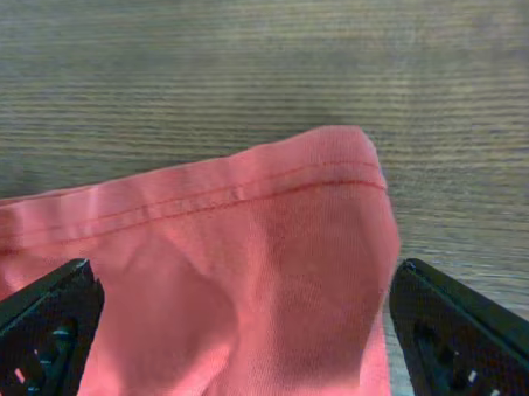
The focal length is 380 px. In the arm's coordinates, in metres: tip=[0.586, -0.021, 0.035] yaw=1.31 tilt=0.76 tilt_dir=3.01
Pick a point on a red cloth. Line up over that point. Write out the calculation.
Red cloth: pixel (238, 244)
Where the gripper would land: (255, 320)
Gap right in the image: about -0.006 m
Gap up in the image: about 0.025 m
Image right, in the arm's axes = (cos(yaw), sin(yaw)) = (cos(1.31), sin(1.31)) = (0.258, 0.966)
Image up, in the arm's axes = (-sin(yaw), cos(yaw)) = (-0.966, 0.258)
Move = gap right * image right + gap up * image up = -0.006 * (0.258, 0.966) + 0.025 * (-0.966, 0.258) = (-0.026, 0.001) m
Goal = tip + move = (0.586, -0.021) + (-0.026, 0.001) = (0.560, -0.020) m
Length of the move = sqrt((-0.026)^2 + 0.001^2) = 0.026 m
Lined up already (within 0.02 m)? 0.026 >= 0.02, so no
